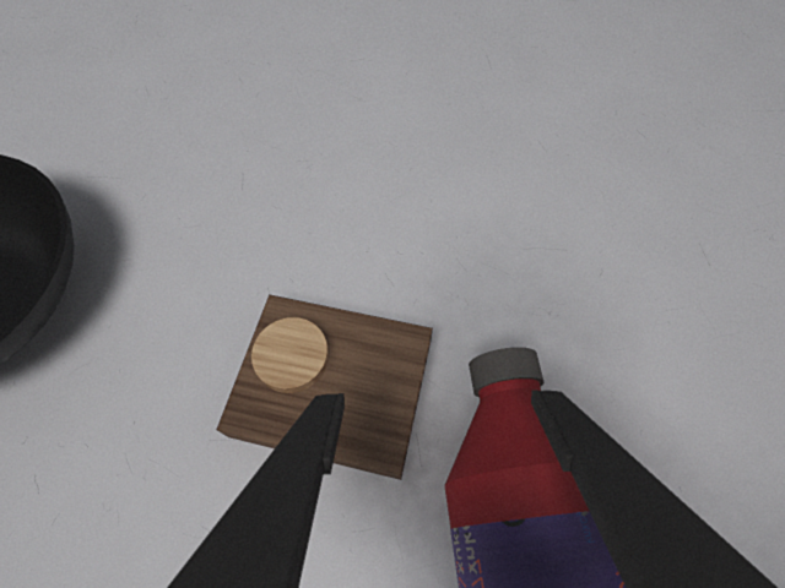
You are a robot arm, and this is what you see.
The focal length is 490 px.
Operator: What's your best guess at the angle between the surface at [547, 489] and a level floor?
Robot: 4 degrees
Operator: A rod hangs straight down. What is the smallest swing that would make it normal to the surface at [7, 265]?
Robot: 0 degrees
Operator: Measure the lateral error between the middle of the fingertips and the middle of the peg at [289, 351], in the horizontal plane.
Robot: 7 cm
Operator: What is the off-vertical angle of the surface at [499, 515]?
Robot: 55 degrees
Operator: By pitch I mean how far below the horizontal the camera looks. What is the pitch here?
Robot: 63 degrees
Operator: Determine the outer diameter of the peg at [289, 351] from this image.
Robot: 4 cm
